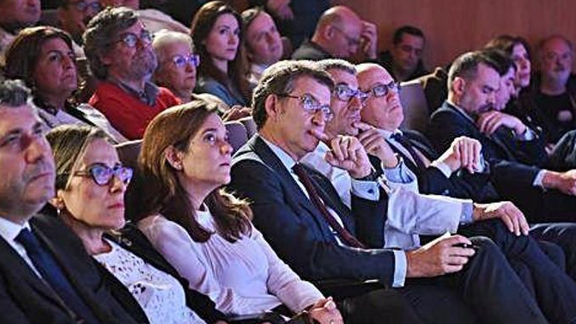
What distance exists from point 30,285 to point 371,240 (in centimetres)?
236

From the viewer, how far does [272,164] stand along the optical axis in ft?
18.9

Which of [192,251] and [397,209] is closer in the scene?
[192,251]

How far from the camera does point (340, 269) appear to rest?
18.5 feet

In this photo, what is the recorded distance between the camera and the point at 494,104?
8.33m

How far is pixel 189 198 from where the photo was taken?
5.19 meters

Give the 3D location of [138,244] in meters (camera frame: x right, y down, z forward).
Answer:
(-0.29, 0.16, 4.91)

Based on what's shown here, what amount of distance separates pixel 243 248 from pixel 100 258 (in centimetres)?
70

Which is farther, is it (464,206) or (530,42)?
(530,42)

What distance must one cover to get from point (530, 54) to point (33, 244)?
6.52 m

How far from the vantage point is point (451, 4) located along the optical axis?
10.8 meters

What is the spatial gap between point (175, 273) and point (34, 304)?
1.08m

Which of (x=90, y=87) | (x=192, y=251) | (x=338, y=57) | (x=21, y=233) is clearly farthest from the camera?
(x=338, y=57)

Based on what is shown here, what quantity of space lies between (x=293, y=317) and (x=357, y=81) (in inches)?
77.1

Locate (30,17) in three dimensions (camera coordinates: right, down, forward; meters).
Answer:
(-0.89, -0.50, 8.65)

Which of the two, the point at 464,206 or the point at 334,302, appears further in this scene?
the point at 464,206

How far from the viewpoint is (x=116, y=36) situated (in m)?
7.07

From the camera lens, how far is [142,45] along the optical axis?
23.3 feet

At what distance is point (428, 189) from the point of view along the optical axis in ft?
22.7

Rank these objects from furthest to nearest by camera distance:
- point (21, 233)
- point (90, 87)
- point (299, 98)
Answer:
point (90, 87), point (299, 98), point (21, 233)

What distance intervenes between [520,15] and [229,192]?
16.6ft

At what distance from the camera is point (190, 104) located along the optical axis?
17.3 ft

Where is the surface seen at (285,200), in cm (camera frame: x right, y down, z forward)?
(-1, 9, 570)
